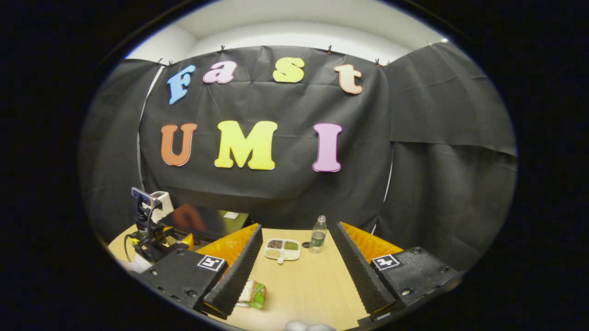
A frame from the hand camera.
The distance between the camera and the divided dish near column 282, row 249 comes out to 23 in.
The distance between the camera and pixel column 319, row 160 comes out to 32 in.
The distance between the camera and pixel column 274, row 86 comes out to 29 in.
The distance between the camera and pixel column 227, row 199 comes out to 31 in.
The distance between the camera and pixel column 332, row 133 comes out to 32 in.
